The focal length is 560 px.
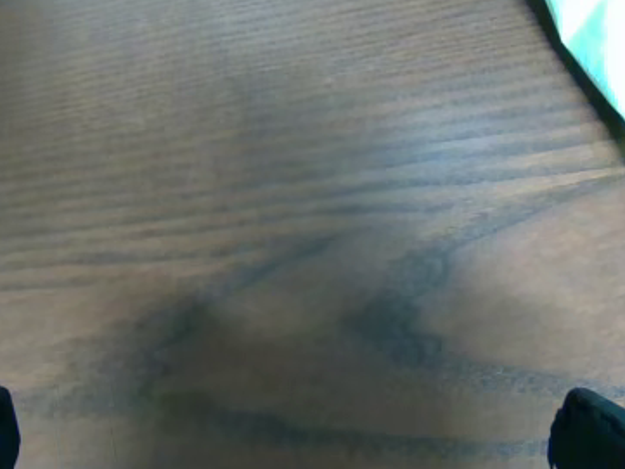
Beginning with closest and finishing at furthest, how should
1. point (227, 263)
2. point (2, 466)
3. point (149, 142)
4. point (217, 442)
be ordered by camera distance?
point (2, 466) → point (217, 442) → point (227, 263) → point (149, 142)

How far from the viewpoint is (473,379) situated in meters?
0.180

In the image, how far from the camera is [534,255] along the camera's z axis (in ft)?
0.632

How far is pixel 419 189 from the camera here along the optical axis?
205 millimetres

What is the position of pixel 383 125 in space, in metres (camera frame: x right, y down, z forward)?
(0.027, -0.042, 0.216)

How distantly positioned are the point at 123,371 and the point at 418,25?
0.176m

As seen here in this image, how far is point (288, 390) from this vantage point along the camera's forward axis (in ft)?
0.602

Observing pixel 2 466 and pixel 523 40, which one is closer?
pixel 2 466

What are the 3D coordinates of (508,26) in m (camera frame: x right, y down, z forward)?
(0.078, -0.083, 0.227)

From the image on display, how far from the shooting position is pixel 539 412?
17.5 centimetres

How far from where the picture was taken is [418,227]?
0.200 meters

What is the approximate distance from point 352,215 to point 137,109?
0.101 meters

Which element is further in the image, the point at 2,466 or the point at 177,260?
the point at 177,260

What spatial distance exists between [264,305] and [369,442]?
56mm

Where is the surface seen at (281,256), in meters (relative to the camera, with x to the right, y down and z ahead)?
(-0.011, 0.008, 0.200)

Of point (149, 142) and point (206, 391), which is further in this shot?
point (149, 142)

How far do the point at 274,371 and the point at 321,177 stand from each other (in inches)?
2.84

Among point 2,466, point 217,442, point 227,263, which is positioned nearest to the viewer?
point 2,466

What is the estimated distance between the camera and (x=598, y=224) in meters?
0.194

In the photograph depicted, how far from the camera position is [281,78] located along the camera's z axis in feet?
0.749

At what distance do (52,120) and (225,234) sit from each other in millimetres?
96

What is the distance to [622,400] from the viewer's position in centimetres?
17.4

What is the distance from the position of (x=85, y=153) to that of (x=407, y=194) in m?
0.130
